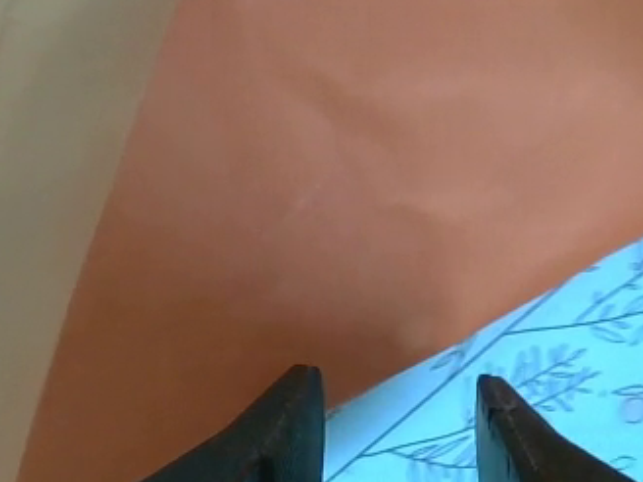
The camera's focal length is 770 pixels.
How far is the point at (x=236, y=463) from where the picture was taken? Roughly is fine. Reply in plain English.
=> It's 98 mm away.
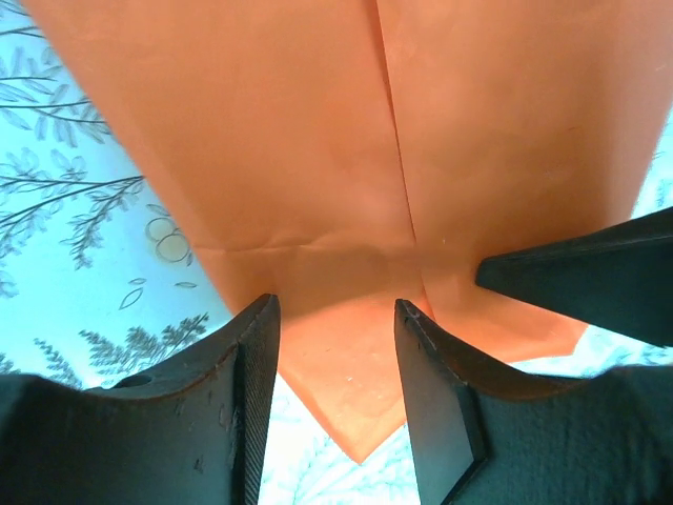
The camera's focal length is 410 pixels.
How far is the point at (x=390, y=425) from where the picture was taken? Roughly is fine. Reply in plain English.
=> It's 193 mm away.
